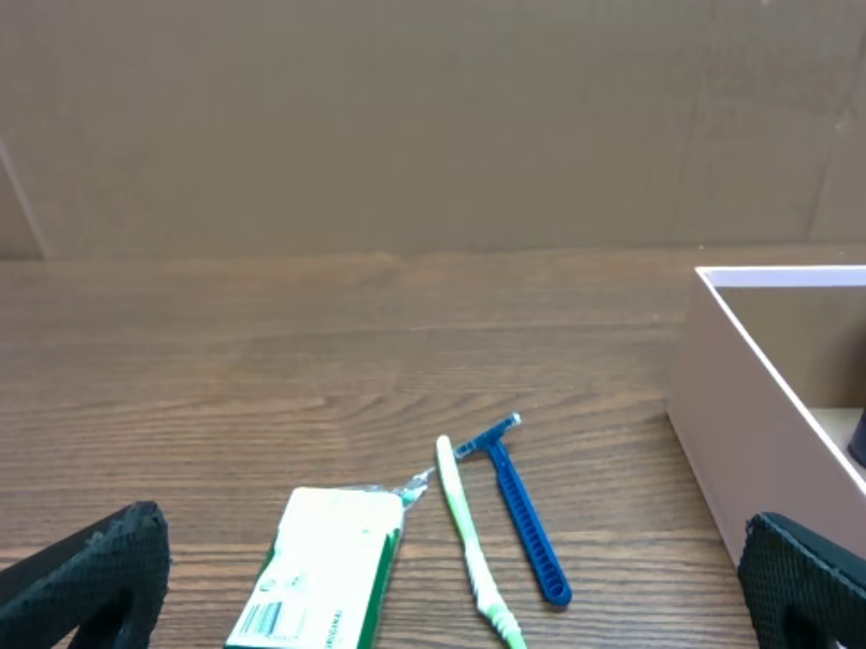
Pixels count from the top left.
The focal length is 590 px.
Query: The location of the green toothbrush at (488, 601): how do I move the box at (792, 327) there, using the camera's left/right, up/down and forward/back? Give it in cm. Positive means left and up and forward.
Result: (+18.5, -12.1, -8.8)
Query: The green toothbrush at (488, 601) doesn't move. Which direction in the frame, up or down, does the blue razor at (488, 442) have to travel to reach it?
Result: down
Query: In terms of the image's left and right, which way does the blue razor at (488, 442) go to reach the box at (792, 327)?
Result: right
